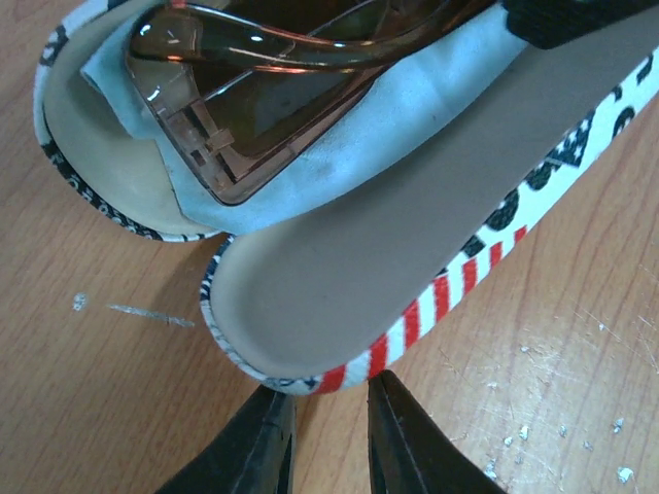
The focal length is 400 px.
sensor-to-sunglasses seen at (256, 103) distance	8.0 centimetres.
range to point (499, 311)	12.6 centimetres.
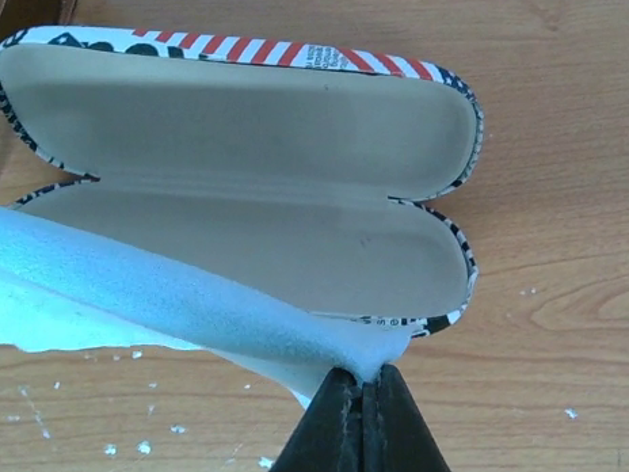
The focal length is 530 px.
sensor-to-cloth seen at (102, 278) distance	11.1 centimetres.
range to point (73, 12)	21.9 centimetres.
